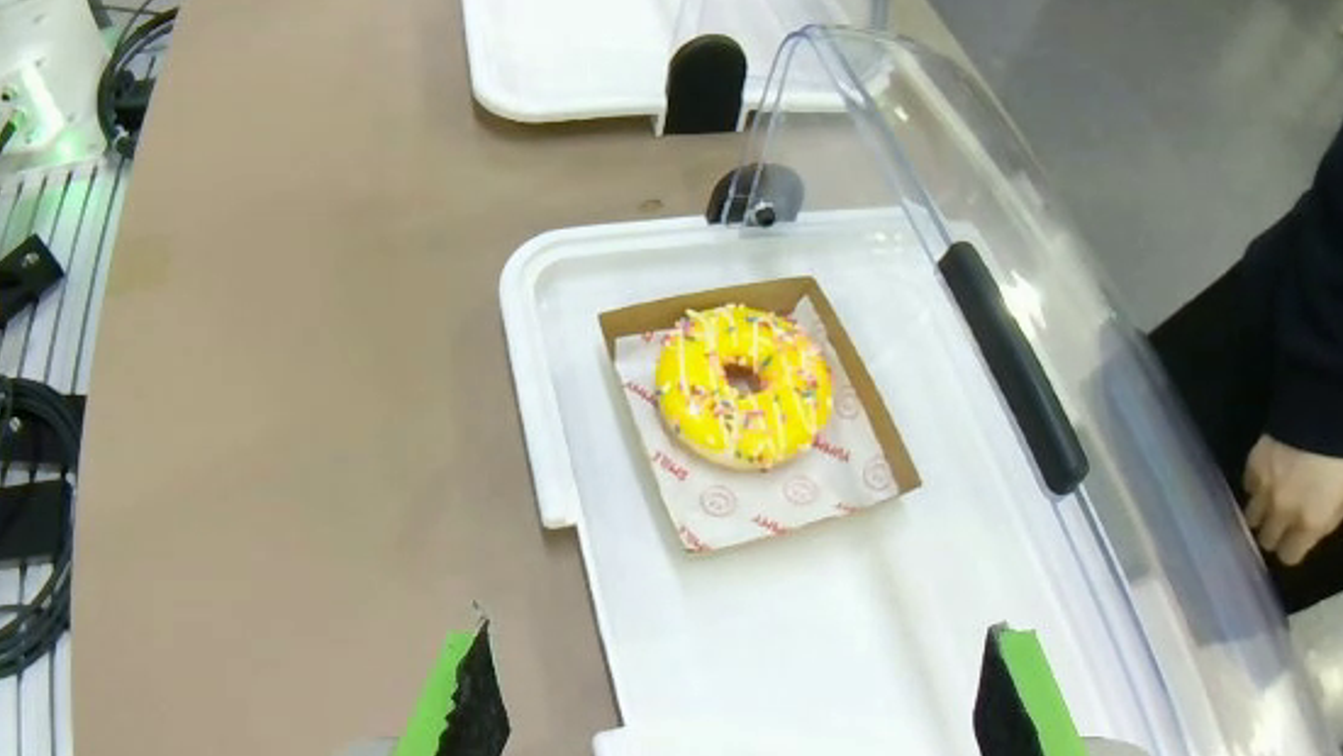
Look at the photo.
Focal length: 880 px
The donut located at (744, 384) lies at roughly 17.8 inches from the camera.
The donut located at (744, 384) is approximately 3.6 inches in width.
